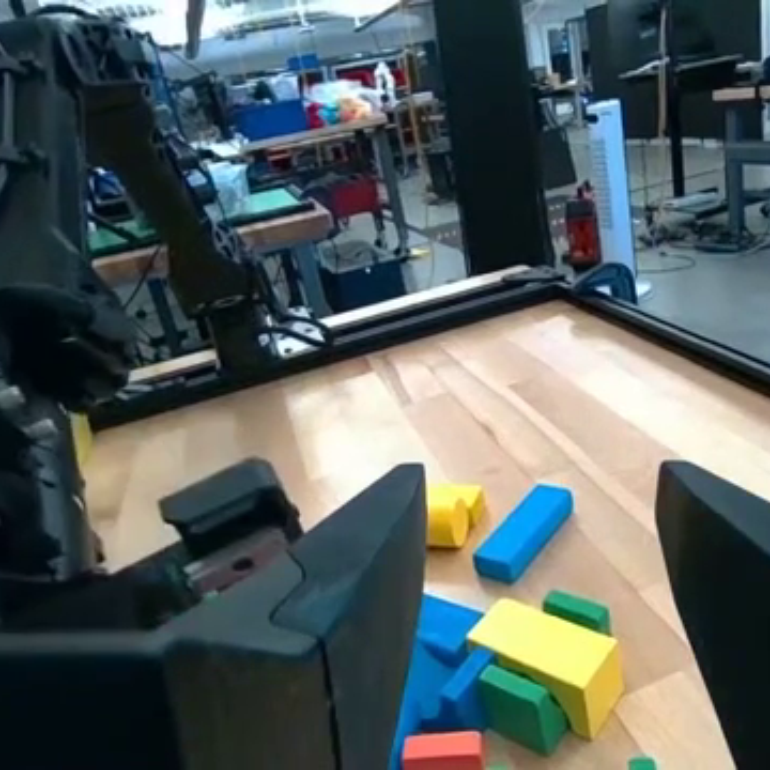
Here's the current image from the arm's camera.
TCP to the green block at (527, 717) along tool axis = 11.6 cm
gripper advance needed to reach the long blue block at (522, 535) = 24.1 cm
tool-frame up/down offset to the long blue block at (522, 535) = down: 16.0 cm
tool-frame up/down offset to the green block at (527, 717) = down: 16.5 cm
